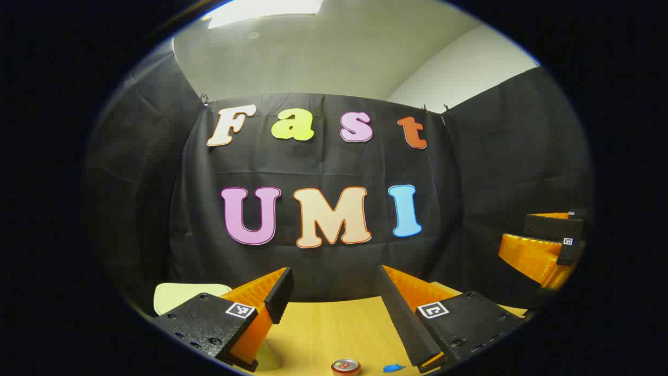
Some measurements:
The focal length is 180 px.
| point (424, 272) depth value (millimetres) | 652 |
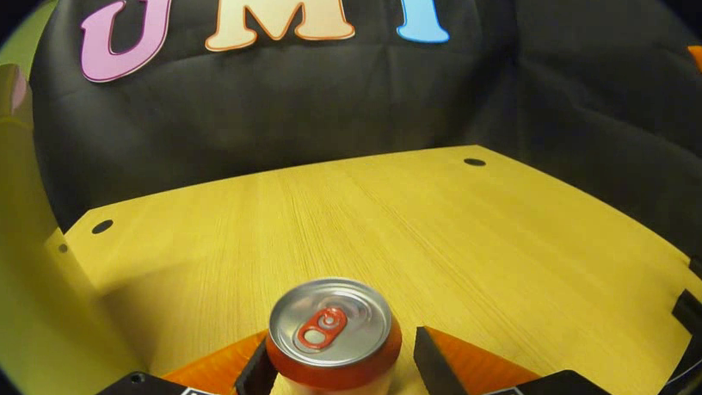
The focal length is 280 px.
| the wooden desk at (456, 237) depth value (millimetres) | 328 |
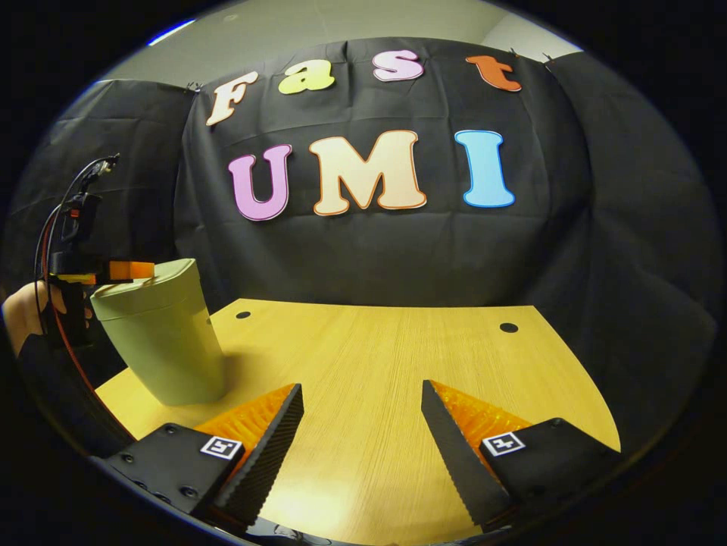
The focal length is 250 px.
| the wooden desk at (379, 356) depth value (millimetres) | 511 |
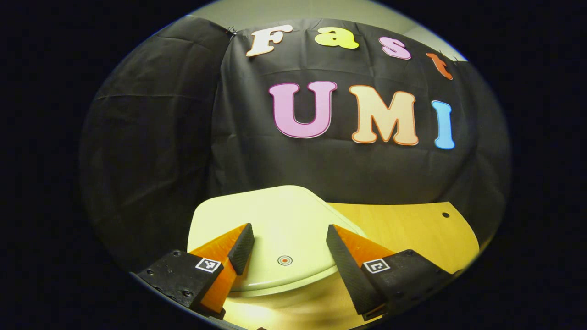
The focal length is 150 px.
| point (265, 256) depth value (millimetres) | 125 |
